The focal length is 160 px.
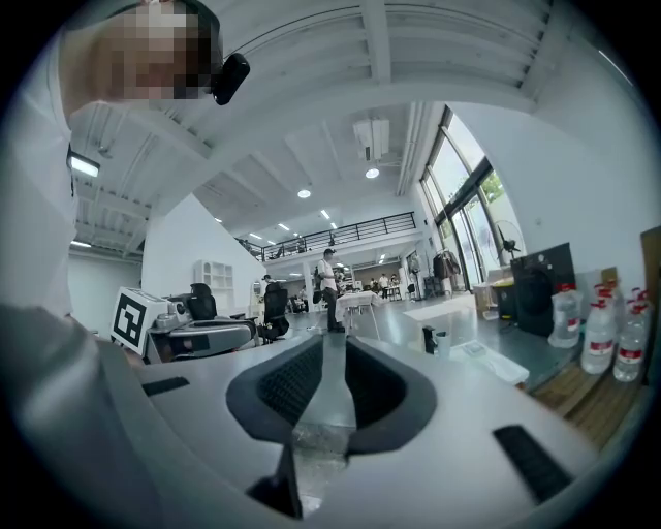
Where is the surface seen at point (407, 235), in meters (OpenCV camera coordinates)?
(3.049, -1.134, 5.982)

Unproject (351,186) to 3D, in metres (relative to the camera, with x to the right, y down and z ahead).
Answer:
(0.858, -3.509, 6.723)

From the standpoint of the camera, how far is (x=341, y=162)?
18.240ft

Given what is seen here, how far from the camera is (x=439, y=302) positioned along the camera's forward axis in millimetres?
3763

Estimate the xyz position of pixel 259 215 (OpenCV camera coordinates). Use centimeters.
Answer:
(-391.8, -253.2, 770.2)

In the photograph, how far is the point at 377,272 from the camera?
24.963 ft

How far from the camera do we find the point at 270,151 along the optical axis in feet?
15.123

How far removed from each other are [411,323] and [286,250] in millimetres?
6406

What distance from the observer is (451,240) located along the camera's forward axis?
4.105 meters

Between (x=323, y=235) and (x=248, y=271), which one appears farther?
(x=323, y=235)

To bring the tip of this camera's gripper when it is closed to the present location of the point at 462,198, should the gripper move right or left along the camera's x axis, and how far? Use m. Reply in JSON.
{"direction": "right", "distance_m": 3.177}

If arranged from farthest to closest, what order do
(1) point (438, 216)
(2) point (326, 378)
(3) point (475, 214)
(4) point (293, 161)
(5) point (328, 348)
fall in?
(4) point (293, 161) > (1) point (438, 216) > (3) point (475, 214) > (5) point (328, 348) > (2) point (326, 378)

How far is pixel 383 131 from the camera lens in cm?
366.3

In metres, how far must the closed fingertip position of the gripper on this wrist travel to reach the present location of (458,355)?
0.847

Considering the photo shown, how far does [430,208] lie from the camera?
194.19 inches

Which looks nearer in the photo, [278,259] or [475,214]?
[475,214]

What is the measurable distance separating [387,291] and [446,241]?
363.9 centimetres

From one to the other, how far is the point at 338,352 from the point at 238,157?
2.691 metres

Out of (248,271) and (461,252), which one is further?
(248,271)

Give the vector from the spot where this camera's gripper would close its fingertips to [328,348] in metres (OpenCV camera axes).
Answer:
(-0.056, 1.284, 2.134)

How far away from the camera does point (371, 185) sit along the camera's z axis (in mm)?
6551

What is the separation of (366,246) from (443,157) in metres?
4.190

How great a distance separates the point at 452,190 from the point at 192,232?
6657 millimetres

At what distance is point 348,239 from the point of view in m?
6.874

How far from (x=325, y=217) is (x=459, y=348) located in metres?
7.723

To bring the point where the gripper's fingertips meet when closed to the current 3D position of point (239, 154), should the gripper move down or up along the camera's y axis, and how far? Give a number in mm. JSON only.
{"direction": "up", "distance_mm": 1160}

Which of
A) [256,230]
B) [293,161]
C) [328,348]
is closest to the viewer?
[328,348]
